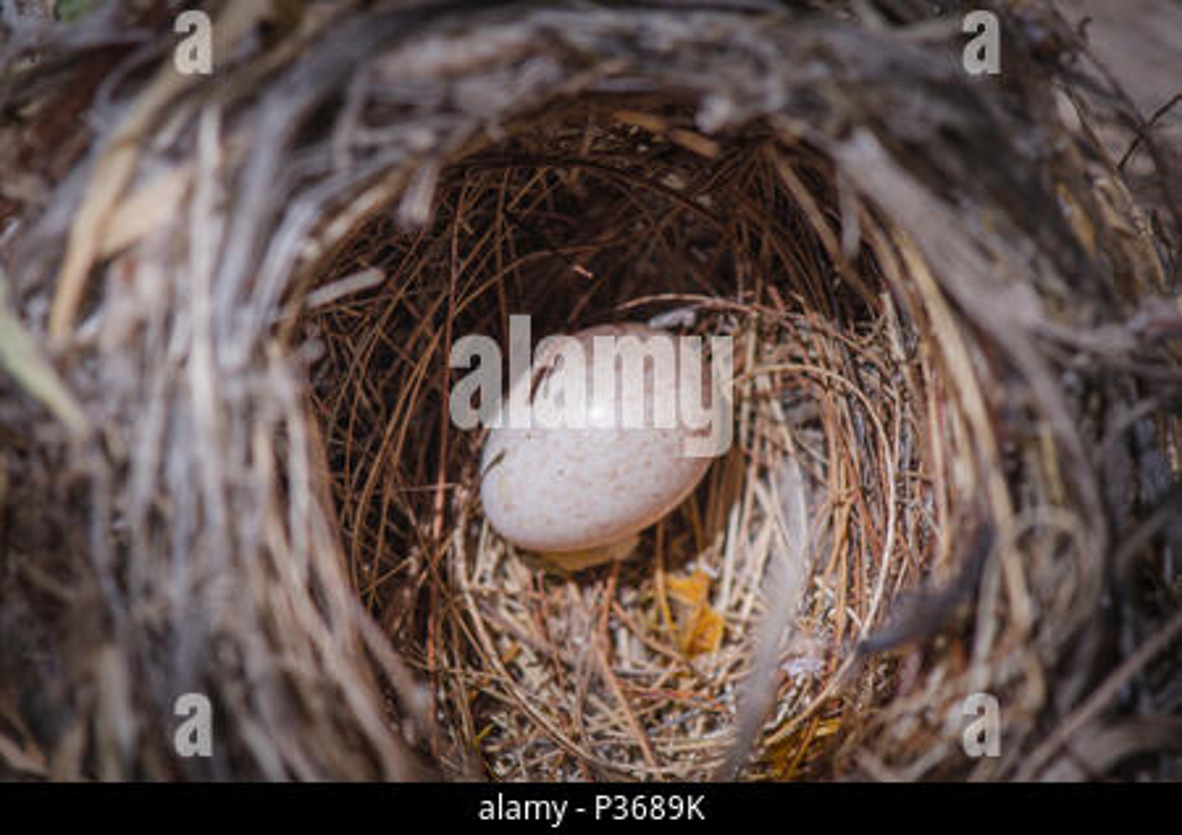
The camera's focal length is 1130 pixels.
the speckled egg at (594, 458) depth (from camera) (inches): 3
